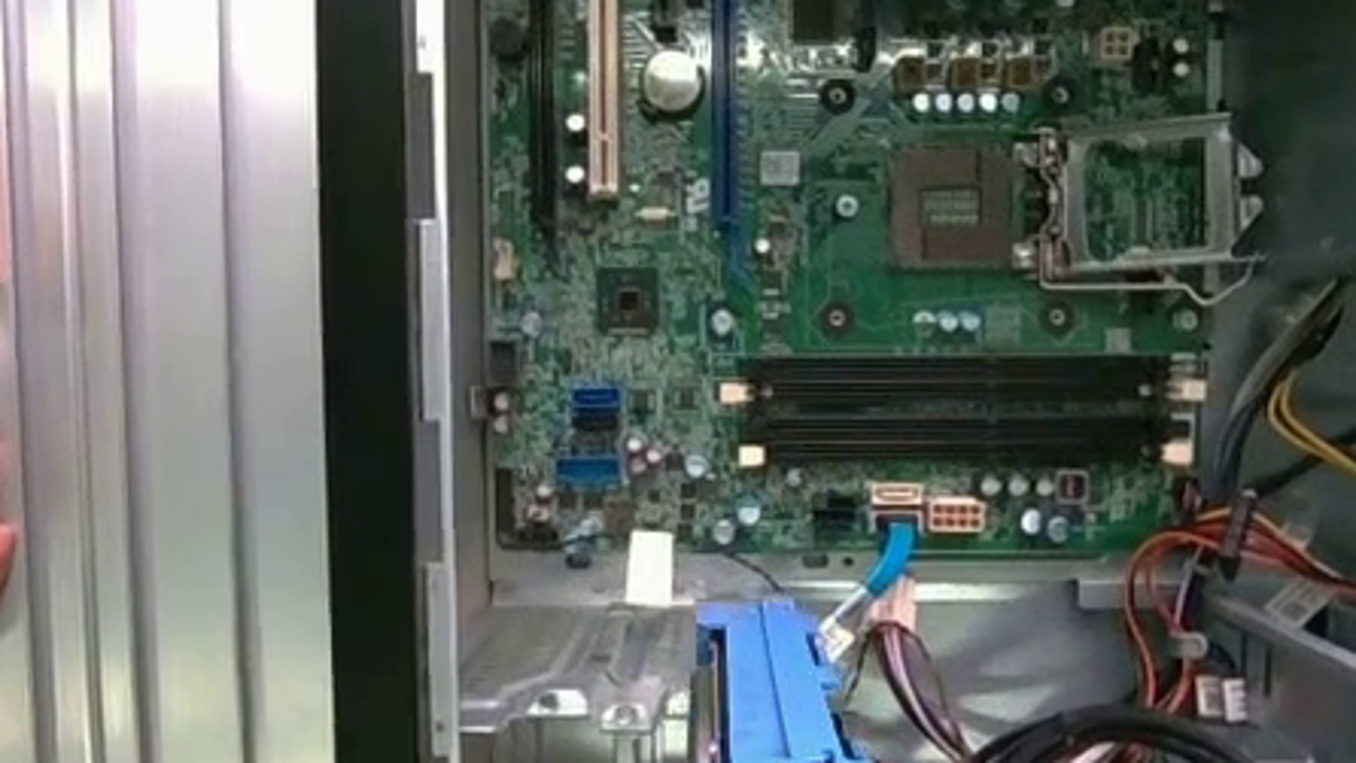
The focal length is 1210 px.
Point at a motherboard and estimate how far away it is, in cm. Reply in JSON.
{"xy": [868, 205], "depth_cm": 41.2}
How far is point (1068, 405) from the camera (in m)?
0.411
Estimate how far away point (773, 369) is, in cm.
41.0
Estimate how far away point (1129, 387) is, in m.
0.407
